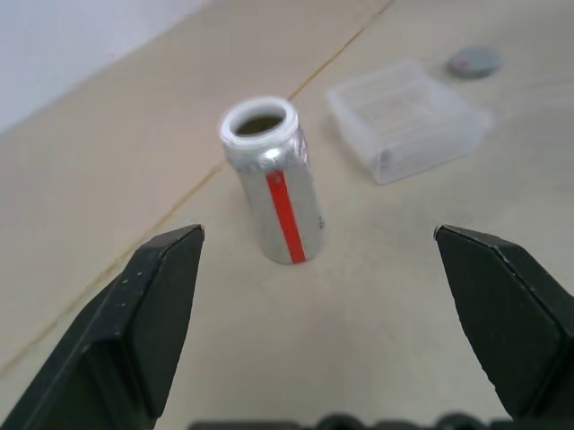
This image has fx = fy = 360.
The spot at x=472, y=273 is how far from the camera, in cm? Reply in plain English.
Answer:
The range from the camera to the spot at x=472, y=273 is 8.5 cm.
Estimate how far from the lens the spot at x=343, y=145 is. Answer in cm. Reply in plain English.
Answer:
The distance between the lens and the spot at x=343, y=145 is 31.9 cm.
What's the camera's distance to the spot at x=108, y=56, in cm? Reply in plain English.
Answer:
From where the picture was taken, the spot at x=108, y=56 is about 64.0 cm away.
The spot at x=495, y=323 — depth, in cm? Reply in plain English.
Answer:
The spot at x=495, y=323 sits 7.5 cm from the camera.
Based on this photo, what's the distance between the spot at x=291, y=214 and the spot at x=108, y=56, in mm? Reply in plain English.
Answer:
The spot at x=291, y=214 and the spot at x=108, y=56 sit about 612 mm from each other.
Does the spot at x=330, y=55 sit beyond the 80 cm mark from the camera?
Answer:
No
